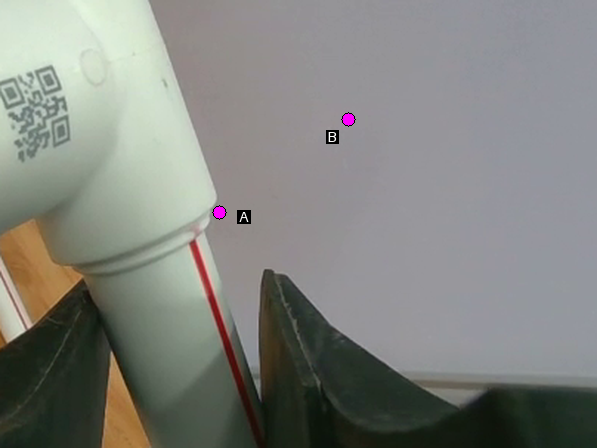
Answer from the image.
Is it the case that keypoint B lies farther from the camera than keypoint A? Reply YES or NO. NO
